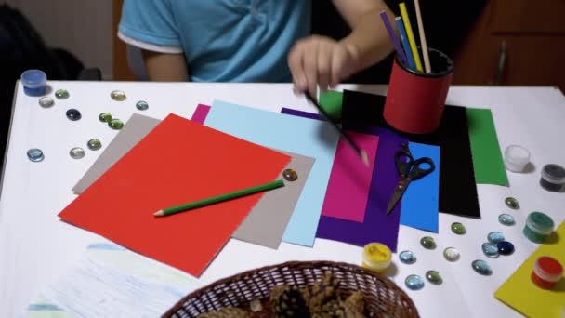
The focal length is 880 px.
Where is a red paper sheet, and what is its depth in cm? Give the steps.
Location: (177, 183)
Opposite edges: (65, 220), (286, 155)
Size in the image = sqrt((286 - 65)^2 + (220 - 155)^2) = 230 px
True size ≈ 30.5 cm
Depth = focal length * true size / size in the image = 880 * 30.5 / 230 = 116.7 cm
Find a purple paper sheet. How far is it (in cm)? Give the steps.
Location: (374, 203)
Opposite edges: (363, 245), (378, 128)
Size in the image = sqrt((378 - 363)^2 + (245 - 128)^2) = 118 px
True size ≈ 15.5 cm
Depth = focal length * true size / size in the image = 880 * 15.5 / 118 = 115.6 cm
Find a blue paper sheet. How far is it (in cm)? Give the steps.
Location: (288, 141)
Opposite edges: (217, 100), (321, 205)
Size in the image = sqrt((321 - 217)^2 + (205 - 100)^2) = 148 px
True size ≈ 21.3 cm
Depth = focal length * true size / size in the image = 880 * 21.3 / 148 = 126.6 cm
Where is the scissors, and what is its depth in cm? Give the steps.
Location: (408, 172)
Opposite edges: (387, 214), (418, 158)
Size in the image = sqrt((418 - 387)^2 + (214 - 158)^2) = 64 px
True size ≈ 9.0 cm
Depth = focal length * true size / size in the image = 880 * 9.0 / 64 = 123.8 cm
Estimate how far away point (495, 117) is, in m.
1.346
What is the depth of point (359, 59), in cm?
129.1
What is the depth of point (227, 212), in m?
1.137
